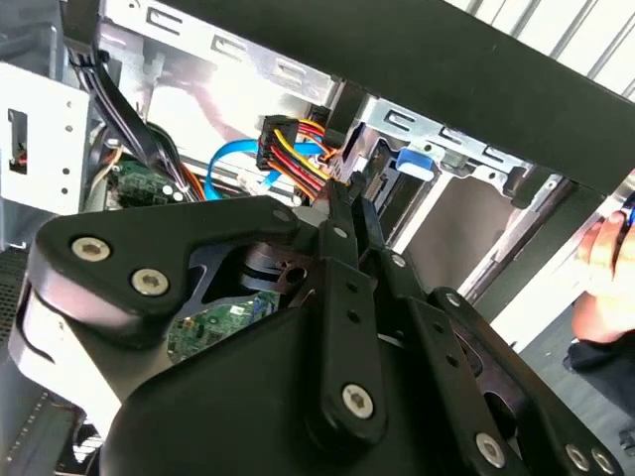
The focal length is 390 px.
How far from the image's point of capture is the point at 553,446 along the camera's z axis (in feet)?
0.27

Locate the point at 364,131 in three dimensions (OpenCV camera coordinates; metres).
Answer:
(0.025, -0.054, 0.204)

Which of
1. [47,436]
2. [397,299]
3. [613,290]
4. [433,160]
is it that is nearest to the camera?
[397,299]

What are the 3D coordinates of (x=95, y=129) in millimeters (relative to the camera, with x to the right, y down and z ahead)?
(-132, -63, 233)

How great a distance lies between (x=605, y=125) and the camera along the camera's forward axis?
6.08 inches

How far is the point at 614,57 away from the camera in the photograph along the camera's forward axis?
30.9cm

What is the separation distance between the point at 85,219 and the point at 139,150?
147 mm

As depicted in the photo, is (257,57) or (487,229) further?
(487,229)

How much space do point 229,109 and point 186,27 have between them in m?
0.19

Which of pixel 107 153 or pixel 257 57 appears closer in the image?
pixel 257 57

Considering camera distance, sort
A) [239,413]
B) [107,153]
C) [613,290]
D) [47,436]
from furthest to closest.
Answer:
[613,290] → [47,436] → [107,153] → [239,413]

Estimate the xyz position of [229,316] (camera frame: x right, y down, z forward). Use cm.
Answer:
(-9.3, 8.8, 42.4)

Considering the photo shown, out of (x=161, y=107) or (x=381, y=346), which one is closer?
(x=381, y=346)

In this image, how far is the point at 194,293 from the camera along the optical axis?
0.10 meters

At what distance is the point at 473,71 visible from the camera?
14.0 centimetres

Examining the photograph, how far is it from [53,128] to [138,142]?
0.162 feet

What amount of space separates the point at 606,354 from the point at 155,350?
2.037 ft

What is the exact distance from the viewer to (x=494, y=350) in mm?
107

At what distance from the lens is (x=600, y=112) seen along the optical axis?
0.496ft

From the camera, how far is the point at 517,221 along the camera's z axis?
0.19 m

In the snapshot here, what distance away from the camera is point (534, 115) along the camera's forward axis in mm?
151

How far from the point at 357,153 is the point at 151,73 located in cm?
14.1

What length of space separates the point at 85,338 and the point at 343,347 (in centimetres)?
4.7
